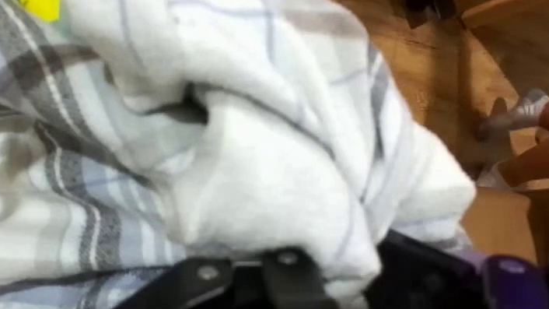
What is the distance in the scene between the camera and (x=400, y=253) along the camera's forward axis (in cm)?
14.1

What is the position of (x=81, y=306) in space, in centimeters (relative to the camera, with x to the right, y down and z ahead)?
(-5.1, 4.0, 14.3)

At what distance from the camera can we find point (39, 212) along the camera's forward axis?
0.477 feet

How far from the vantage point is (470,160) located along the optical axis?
1607 millimetres

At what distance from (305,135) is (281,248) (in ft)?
0.085

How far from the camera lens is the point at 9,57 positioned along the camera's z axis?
0.133 meters

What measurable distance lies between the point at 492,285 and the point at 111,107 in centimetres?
8.9

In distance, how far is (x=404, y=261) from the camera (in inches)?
5.48

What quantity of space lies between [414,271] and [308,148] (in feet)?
0.127

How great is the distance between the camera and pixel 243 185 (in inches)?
4.82

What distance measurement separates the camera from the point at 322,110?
130 millimetres

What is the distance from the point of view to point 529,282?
0.115m

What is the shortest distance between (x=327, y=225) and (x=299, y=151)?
0.017m

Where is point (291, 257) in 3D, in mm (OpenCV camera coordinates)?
(4, 22, 124)

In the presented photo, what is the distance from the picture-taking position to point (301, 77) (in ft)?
0.425

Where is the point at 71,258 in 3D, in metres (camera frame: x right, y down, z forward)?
(-0.052, 0.026, 0.140)

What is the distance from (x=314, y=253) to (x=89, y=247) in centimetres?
5.8
